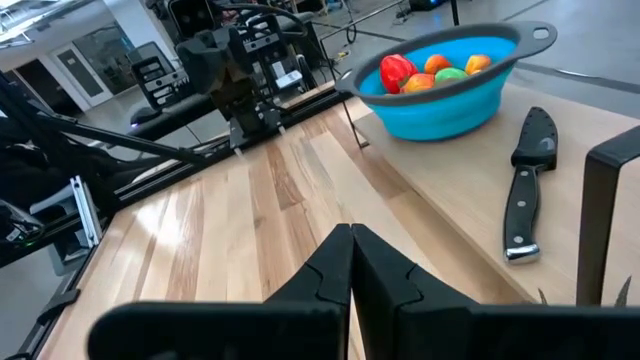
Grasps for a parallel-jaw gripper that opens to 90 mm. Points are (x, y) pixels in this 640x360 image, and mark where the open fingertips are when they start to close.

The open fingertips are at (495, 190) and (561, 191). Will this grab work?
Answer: Yes

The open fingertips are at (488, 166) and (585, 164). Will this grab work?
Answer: No

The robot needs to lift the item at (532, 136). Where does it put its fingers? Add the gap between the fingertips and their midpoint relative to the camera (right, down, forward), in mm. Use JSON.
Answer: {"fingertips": [[486, 177], [577, 177]], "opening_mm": 68, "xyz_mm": [182, -4, 283]}

